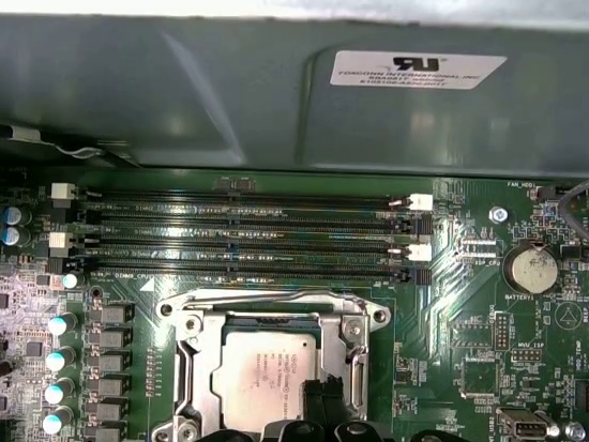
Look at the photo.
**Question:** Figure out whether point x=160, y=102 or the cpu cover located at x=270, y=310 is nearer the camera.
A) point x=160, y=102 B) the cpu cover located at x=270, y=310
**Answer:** A

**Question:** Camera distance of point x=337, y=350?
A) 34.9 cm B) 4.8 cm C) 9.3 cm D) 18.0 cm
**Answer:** D

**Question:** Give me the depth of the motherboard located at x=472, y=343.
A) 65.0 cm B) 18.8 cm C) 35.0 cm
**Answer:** B

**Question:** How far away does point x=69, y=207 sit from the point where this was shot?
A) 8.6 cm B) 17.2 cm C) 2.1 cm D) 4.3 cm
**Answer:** B

